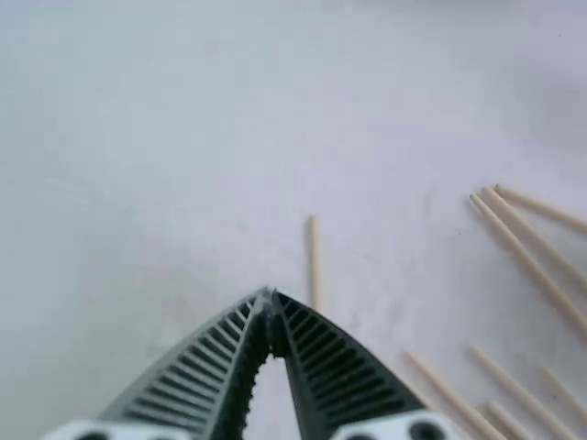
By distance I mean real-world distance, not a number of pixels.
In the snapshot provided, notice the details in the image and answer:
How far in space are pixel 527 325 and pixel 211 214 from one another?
6.05 inches

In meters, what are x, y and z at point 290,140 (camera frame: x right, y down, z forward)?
(0.004, -0.041, 0.229)

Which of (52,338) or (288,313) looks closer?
(288,313)

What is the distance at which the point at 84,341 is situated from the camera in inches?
7.41

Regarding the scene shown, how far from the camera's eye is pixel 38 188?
224mm

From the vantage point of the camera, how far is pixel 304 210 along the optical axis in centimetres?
21.1

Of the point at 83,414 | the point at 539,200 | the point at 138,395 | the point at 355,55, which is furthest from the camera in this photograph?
the point at 355,55

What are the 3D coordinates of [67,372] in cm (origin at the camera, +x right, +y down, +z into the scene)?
(-9.5, 6.9, 18.3)

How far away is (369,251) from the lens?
20.0 centimetres

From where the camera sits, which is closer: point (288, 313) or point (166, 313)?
point (288, 313)

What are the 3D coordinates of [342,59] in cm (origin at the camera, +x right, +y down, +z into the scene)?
(3.5, -9.4, 25.3)

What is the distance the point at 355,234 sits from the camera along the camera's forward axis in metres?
0.204

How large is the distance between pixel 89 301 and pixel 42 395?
4.3 cm

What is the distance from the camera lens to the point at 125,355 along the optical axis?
7.27 inches

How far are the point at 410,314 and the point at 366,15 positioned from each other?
0.623ft

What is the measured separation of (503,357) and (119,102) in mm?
238

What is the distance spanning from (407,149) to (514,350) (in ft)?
0.353

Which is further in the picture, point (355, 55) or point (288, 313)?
point (355, 55)

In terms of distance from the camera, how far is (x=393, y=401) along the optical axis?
0.081 metres

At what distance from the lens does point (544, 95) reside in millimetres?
234

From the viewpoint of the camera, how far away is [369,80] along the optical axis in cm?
24.5

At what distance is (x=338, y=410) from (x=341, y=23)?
24.4cm

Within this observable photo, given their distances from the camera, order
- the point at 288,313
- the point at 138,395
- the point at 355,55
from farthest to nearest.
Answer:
the point at 355,55 > the point at 288,313 > the point at 138,395
